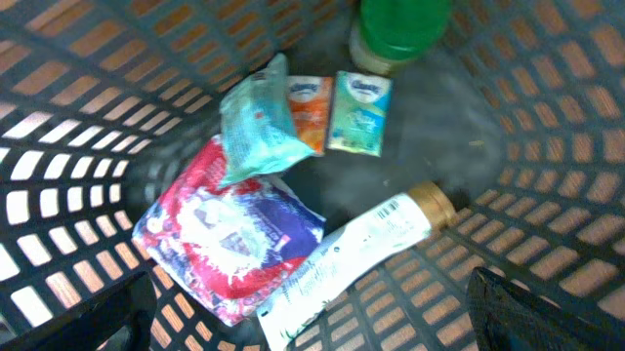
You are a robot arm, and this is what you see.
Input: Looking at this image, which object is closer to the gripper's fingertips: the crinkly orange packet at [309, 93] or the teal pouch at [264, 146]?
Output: teal pouch
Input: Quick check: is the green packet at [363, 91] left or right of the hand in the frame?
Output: right
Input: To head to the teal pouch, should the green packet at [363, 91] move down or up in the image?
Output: down
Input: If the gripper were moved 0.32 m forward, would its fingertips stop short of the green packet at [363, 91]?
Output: no
